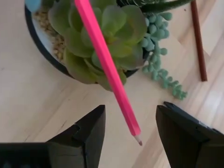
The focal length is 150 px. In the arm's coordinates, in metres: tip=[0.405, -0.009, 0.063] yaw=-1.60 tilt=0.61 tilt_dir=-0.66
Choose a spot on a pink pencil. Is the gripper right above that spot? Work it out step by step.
Pink pencil: at (109, 70)
Where the gripper would land: (103, 108)
Gap right in the image: about -0.024 m (measured parallel to the ground, though from here the point appears right of the landing spot)
Gap up in the image: about 0.024 m
Image right, in the arm's axes = (cos(yaw), sin(yaw)) = (cos(-1.60), sin(-1.60)) = (-0.029, -1.000)
Image up, in the arm's axes = (-sin(yaw), cos(yaw)) = (1.000, -0.029)
Move = gap right * image right + gap up * image up = -0.024 * (-0.029, -1.000) + 0.024 * (1.000, -0.029) = (0.025, 0.023) m
Goal = tip + move = (0.405, -0.009) + (0.025, 0.023) = (0.430, 0.014) m
Length of the move = sqrt(0.025^2 + 0.023^2) = 0.034 m
Lined up (within 0.02 m)? 0.034 >= 0.02, so no
